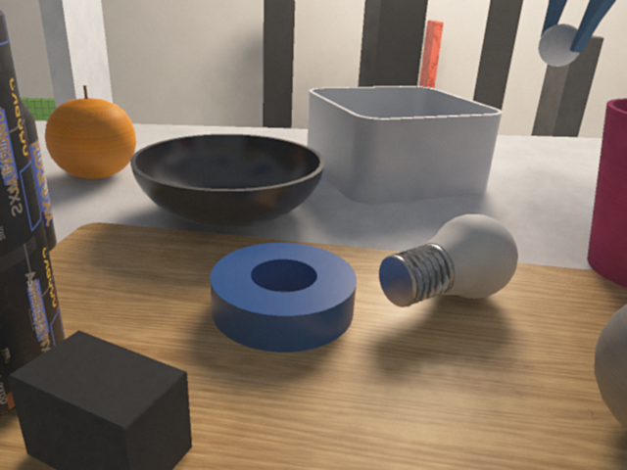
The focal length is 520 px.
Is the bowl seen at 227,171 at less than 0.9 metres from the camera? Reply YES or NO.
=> YES
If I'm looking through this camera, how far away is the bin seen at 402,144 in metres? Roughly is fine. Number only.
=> 0.38
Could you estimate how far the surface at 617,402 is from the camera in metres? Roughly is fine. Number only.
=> 0.18
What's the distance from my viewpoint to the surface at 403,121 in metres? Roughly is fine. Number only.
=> 0.37
